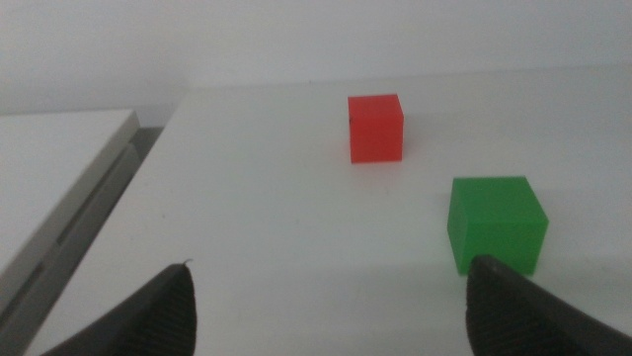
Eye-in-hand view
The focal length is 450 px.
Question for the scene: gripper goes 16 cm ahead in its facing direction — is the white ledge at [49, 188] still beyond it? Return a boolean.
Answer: true
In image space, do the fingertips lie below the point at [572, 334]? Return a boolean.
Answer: False.
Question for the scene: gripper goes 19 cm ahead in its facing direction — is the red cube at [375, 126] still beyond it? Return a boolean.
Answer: true
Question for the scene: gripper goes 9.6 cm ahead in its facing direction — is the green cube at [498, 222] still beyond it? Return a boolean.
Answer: true
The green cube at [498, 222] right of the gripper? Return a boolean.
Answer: true
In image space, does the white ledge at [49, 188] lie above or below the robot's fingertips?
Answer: The white ledge at [49, 188] appears above the robot's fingertips in the image.
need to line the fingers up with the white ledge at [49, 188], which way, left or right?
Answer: Confirmed: left.
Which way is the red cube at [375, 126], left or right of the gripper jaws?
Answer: I'd say right.
